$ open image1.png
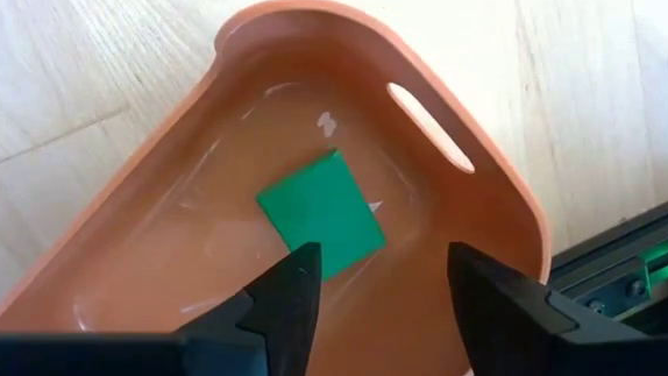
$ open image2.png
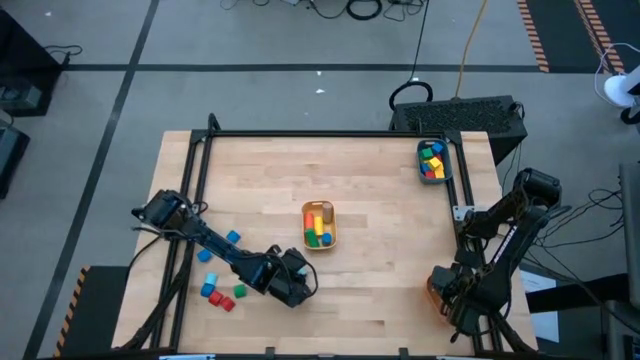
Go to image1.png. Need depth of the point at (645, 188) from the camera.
16.4 cm
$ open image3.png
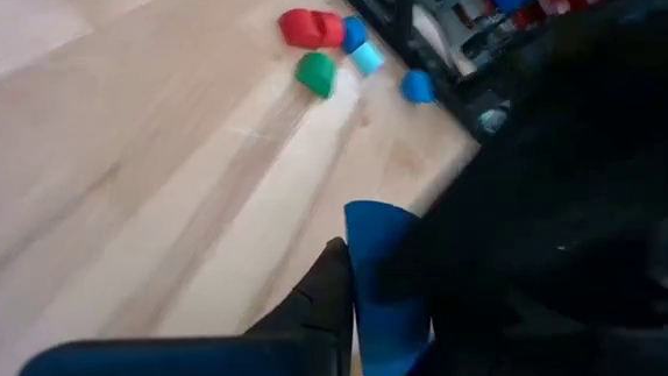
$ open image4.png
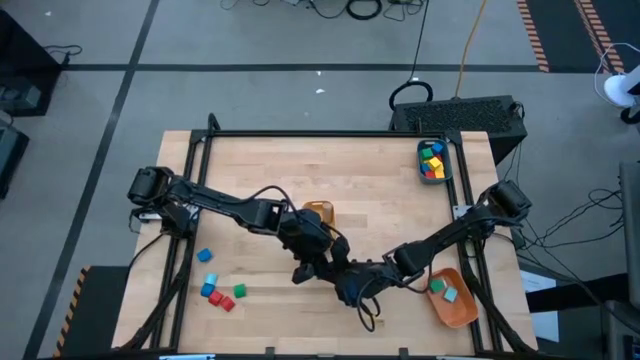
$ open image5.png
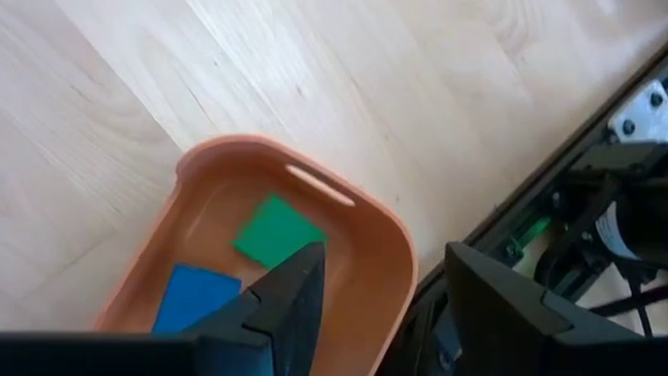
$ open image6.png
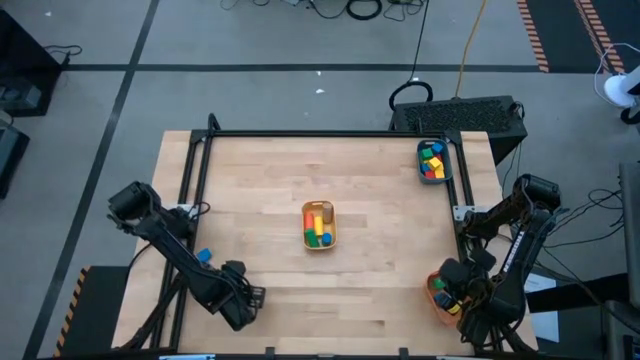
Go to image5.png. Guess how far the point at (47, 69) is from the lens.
17.2 cm
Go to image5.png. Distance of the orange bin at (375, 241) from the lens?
18.4 cm
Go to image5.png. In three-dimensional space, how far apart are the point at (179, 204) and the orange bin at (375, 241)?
9.1 cm
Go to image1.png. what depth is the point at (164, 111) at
12.9 cm
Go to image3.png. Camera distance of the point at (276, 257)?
25.6 cm
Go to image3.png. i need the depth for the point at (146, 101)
24.0 cm
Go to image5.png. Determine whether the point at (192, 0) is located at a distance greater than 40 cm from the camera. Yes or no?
no
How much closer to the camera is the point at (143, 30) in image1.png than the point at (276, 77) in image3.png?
20.3 cm
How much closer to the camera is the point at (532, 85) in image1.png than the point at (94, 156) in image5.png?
3.3 cm
